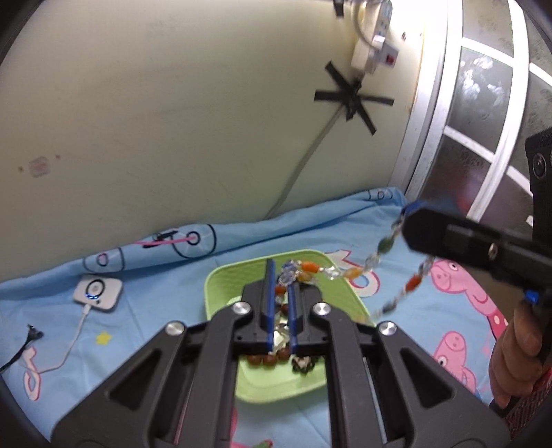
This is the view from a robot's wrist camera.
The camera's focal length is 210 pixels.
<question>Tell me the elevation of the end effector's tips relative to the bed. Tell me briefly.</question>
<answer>To bring its tips level with the bed, the hand must descend 152 millimetres.</answer>
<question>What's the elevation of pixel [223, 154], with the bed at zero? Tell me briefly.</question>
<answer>Pixel [223, 154] is 147 millimetres above the bed.</answer>
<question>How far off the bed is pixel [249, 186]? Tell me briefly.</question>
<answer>Measured up from the bed, pixel [249, 186] is at 86 millimetres.</answer>
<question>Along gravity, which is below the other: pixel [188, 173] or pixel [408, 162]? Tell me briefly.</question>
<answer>Of pixel [188, 173] and pixel [408, 162], pixel [408, 162] is lower.</answer>
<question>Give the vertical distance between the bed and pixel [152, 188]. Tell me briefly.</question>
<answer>Relative to the bed, the height of pixel [152, 188] is 119 millimetres.</answer>
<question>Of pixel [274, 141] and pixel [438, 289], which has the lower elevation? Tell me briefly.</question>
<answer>The one that's lower is pixel [438, 289].</answer>
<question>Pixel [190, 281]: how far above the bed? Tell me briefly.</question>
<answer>Measured up from the bed, pixel [190, 281] is at 0 millimetres.</answer>
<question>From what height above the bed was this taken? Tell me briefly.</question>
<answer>The camera is 261 millimetres above the bed.</answer>
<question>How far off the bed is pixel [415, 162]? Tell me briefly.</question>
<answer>Measured up from the bed, pixel [415, 162] is at 106 millimetres.</answer>
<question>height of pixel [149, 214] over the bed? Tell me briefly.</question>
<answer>Measured up from the bed, pixel [149, 214] is at 80 millimetres.</answer>
